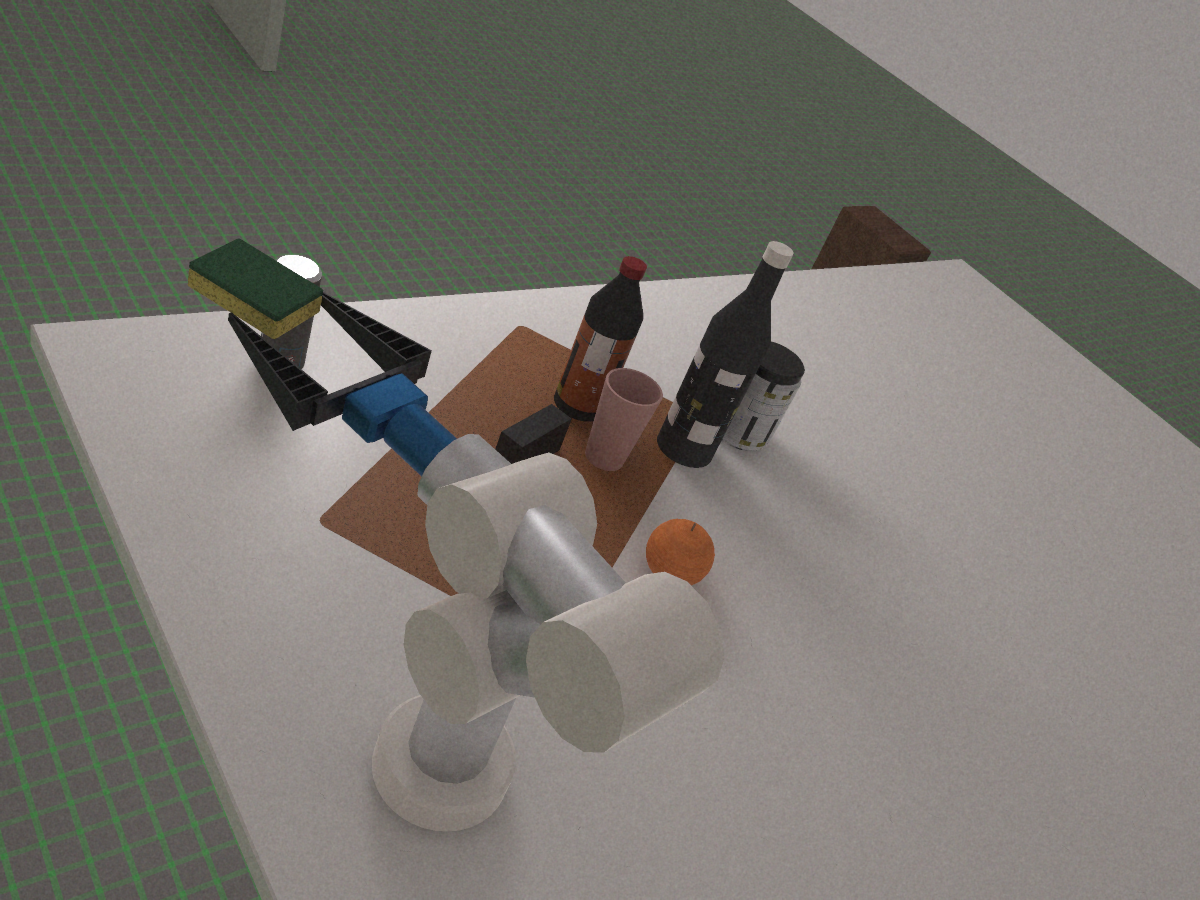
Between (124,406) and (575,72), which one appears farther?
(575,72)

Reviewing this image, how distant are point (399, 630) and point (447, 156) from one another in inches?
109.09

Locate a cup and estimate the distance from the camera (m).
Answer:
(621, 417), 1.265 m

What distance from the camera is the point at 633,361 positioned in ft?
5.022

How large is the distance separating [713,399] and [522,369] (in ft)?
0.869

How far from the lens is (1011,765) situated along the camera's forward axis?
1.165 m

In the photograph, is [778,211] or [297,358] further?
[778,211]

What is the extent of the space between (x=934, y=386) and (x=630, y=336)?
67.1 centimetres

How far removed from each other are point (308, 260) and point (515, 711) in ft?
1.813

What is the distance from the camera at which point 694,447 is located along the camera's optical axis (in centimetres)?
136.4

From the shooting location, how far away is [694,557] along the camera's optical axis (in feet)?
3.823

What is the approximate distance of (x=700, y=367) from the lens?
4.303ft

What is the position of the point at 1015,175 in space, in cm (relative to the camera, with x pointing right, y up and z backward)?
(203.5, 134.4, -538.6)

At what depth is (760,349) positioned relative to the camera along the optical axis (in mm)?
1281

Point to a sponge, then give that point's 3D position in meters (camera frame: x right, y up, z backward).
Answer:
[255, 288], at (-0.293, 0.137, -0.934)

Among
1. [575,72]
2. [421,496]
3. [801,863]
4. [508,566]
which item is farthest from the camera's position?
[575,72]

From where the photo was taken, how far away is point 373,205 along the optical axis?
3.165 metres

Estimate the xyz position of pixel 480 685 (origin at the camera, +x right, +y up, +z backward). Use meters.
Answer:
(-0.084, -0.166, -0.775)

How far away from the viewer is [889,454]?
5.123 ft
